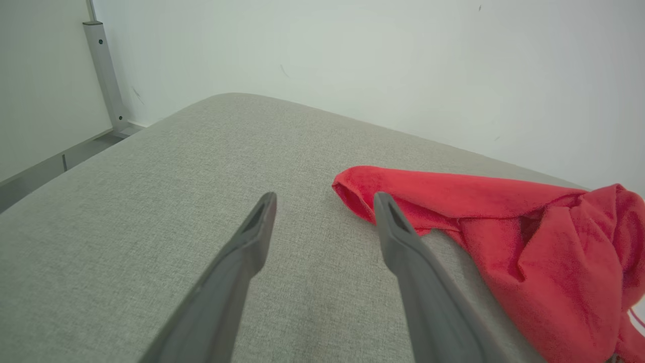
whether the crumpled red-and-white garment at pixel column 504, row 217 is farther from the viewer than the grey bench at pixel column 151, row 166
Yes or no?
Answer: no
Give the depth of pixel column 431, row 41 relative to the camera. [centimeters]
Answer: 51.8
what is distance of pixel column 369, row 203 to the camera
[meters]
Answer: 0.212
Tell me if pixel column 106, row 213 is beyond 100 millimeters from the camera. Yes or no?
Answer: yes
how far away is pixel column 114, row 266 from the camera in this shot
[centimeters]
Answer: 17.6
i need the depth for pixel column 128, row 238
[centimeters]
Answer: 19.3
